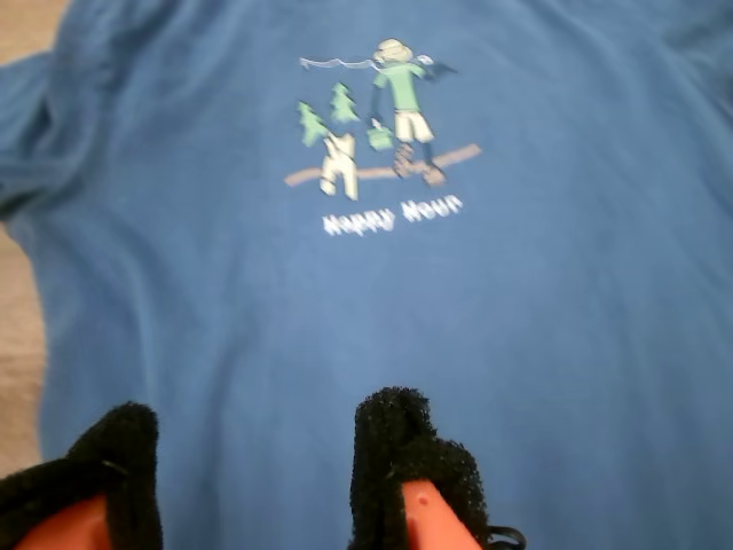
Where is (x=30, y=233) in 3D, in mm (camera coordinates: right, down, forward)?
(-192, -26, 246)

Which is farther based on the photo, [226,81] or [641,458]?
[226,81]

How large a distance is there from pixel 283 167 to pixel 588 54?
210mm

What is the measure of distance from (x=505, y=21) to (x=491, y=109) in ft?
0.25

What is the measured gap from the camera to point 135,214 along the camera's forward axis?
249mm

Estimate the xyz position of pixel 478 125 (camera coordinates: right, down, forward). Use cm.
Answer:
(9.0, -9.3, 24.3)

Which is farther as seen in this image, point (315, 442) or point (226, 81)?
point (226, 81)

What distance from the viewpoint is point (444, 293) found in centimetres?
21.1

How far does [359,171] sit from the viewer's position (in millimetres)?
244

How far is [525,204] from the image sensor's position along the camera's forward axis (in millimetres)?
222

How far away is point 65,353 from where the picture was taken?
223 mm

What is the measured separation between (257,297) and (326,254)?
4.8cm

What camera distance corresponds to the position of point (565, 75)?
24.7cm

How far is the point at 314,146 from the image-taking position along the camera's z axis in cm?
25.6

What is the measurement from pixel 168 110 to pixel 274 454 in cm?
23.5

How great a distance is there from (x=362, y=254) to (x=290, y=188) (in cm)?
6.6

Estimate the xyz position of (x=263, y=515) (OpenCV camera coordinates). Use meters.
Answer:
(-0.033, 0.114, 0.185)

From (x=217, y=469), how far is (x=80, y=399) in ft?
0.28

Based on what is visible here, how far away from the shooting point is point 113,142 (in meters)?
0.27

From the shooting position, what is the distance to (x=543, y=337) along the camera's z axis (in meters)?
0.20
